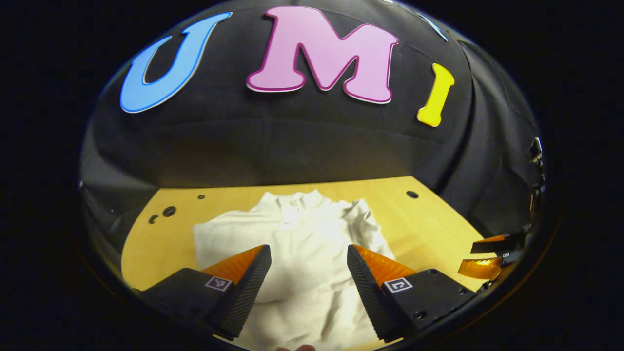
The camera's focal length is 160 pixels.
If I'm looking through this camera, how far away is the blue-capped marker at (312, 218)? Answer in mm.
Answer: No blue-capped marker in this image
which one is more distant the spot at pixel (413, 277) or the spot at pixel (407, 226)
Answer: spot at pixel (407, 226)
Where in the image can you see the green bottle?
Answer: Not in frame
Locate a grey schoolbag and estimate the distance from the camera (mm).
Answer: Not found
Please report the distance between the lens and the yellow tabletop at (429, 219). Answer in mm.
Answer: 379
